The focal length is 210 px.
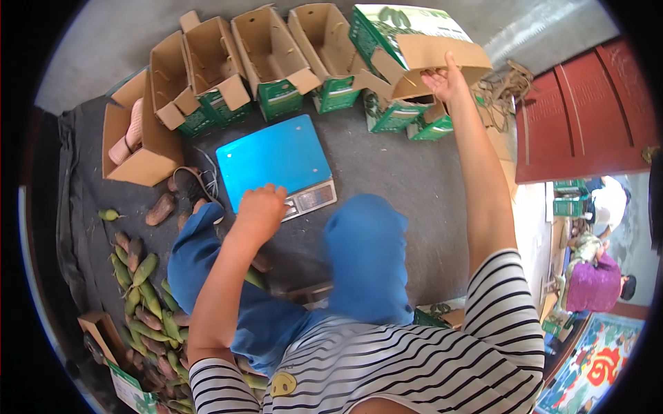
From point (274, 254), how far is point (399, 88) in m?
0.662

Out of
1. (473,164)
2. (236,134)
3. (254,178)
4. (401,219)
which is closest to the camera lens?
(473,164)

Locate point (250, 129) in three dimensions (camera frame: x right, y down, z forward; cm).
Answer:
(-35.2, -27.8, 71.6)

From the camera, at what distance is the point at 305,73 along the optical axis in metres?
0.483

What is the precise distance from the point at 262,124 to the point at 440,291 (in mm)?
1038

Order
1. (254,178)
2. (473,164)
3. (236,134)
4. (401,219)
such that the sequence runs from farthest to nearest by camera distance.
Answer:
(236,134), (254,178), (401,219), (473,164)

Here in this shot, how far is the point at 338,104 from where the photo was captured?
725 mm

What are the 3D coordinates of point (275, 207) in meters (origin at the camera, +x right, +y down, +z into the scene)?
(-0.107, 0.008, 0.323)

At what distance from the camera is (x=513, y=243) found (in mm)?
240

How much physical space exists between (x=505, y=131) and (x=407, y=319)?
4.118 feet

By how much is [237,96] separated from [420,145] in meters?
0.707

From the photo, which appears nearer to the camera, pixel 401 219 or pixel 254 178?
pixel 401 219

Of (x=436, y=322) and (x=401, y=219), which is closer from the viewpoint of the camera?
(x=401, y=219)

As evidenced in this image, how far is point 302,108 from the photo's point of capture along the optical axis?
0.750 meters

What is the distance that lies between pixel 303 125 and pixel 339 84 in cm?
17.5

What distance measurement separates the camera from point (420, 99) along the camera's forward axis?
0.531m

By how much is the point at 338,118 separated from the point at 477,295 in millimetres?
738

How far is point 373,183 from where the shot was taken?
0.791 m

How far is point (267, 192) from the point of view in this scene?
337 mm

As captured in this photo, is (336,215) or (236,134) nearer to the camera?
(336,215)

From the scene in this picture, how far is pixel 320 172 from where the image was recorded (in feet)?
2.110

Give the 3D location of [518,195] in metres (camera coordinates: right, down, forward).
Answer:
(1.085, -0.041, 0.984)

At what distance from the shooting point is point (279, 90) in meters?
0.535
